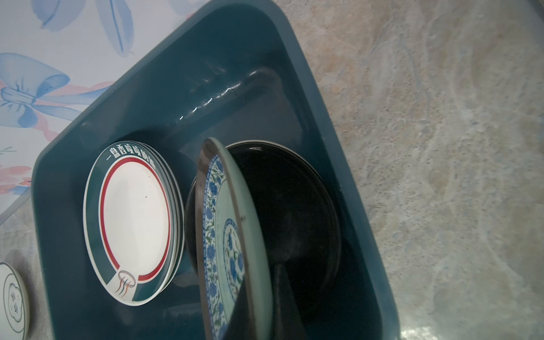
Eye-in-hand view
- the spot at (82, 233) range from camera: 26 cm
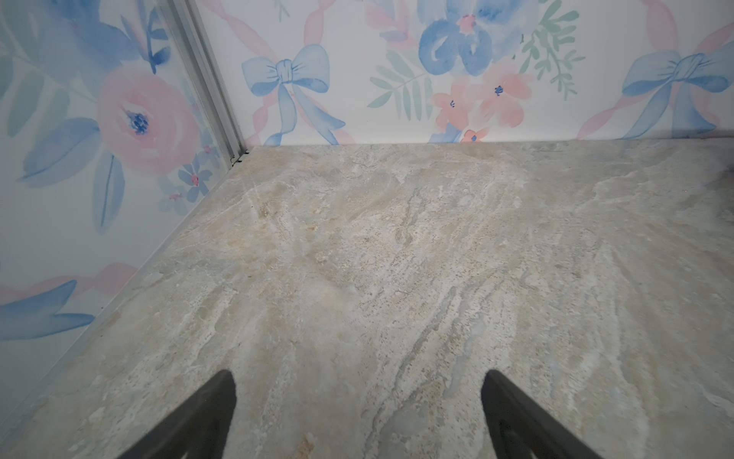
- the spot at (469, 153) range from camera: 37 cm
